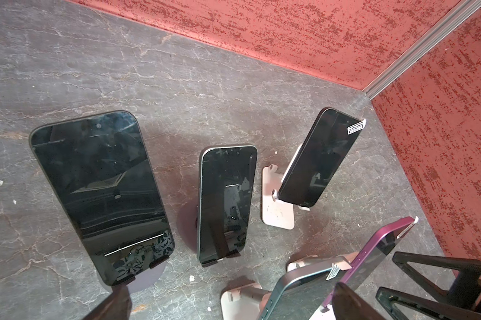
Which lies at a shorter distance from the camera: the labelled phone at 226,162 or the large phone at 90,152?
the large phone
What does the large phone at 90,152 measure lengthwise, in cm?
around 14.7cm
